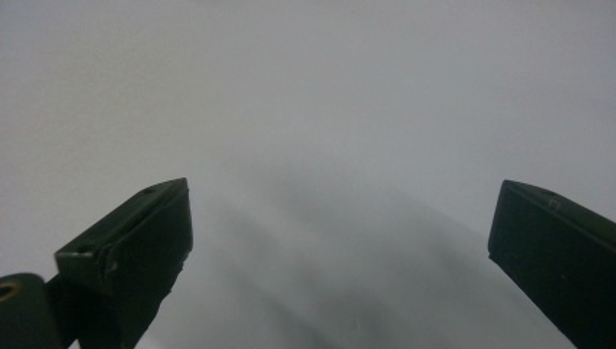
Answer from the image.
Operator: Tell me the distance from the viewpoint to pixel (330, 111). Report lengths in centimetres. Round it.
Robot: Close to 20 centimetres.
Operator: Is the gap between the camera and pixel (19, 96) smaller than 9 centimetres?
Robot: no
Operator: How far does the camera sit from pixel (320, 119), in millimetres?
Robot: I'd estimate 192 millimetres.
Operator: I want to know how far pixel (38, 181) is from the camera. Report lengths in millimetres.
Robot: Roughly 168 millimetres.
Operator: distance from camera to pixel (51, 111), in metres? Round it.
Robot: 0.20 metres, roughly.
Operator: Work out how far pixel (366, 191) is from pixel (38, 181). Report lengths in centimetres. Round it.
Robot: 17 centimetres
